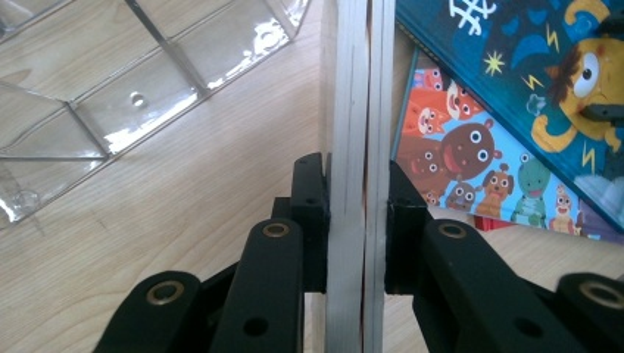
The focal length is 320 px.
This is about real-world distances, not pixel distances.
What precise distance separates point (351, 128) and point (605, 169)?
0.290m

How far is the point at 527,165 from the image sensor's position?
25.6 cm

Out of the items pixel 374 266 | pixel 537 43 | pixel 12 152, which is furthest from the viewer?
pixel 537 43

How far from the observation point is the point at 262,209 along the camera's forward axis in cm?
24.4

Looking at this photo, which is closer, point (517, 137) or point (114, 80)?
point (114, 80)

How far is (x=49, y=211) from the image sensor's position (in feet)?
0.721

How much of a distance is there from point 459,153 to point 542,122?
6.9 centimetres

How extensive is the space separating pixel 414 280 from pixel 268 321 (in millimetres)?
48

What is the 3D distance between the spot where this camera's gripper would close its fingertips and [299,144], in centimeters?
13.7

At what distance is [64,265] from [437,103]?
294mm

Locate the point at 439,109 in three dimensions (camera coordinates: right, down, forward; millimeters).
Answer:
(96, -50, 239)

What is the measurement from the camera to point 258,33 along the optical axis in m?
0.233

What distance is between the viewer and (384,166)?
0.272ft

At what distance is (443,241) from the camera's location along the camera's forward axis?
2.81 inches

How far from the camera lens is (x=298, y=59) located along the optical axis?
0.240 m

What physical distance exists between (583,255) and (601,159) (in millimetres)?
96

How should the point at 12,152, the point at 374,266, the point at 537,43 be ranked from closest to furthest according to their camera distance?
the point at 374,266 → the point at 12,152 → the point at 537,43

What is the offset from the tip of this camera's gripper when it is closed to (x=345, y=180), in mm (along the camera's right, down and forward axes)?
(-1, -1, -30)

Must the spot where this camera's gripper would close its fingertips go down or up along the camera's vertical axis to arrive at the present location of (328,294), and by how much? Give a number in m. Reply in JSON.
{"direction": "down", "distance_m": 0.028}

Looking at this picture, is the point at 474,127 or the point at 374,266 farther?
the point at 474,127

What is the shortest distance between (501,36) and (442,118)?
0.242 feet

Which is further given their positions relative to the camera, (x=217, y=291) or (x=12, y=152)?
(x=12, y=152)

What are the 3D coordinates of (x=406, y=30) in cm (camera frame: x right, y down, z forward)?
(6.7, -10.3, 22.5)

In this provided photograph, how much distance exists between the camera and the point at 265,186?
24.3 centimetres

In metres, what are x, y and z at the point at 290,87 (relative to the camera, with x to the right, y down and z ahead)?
(-0.016, -0.067, 0.241)

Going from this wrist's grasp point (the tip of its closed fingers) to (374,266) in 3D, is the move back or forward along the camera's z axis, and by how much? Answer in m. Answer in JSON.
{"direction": "back", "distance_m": 0.029}

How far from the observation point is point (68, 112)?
217 mm
